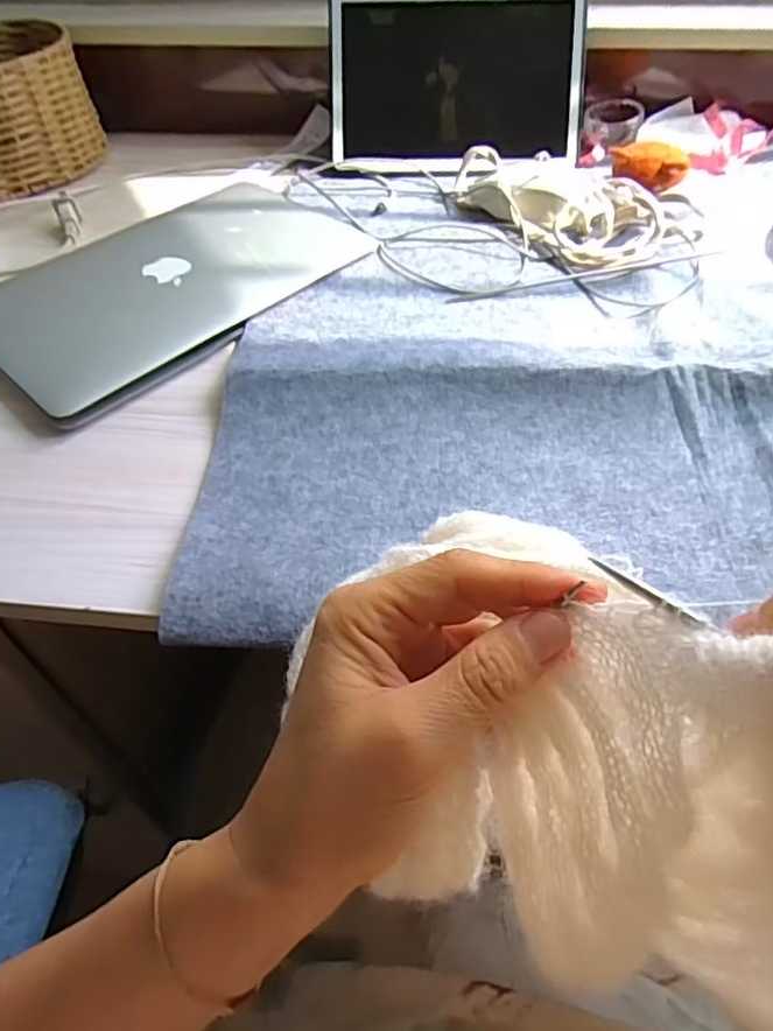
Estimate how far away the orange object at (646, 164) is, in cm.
60.1
